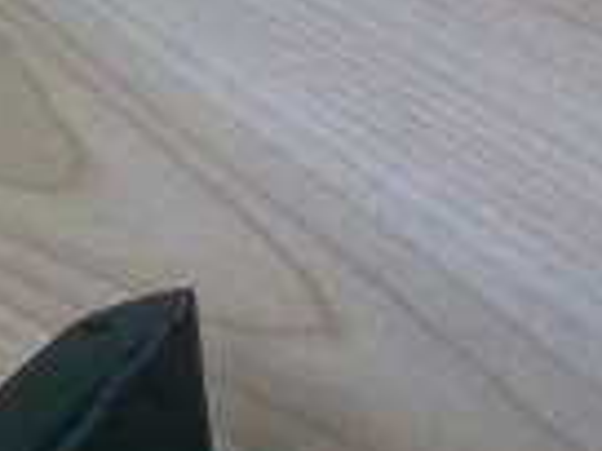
[request] Find the depth of the surface at <316, 391>. (Unit: m)
[reply] 0.111 m.
[request] Distance of the surface at <489, 342> from camera < 0.16 m? (yes/no)
[reply] Yes.
[request] Length of the straight line joining the surface at <497, 46> and the surface at <11, 431>, in m?
[reply] 0.087 m.
[request] Along the viewing direction, how far away is the surface at <329, 64>, in m?
[reply] 0.136 m.
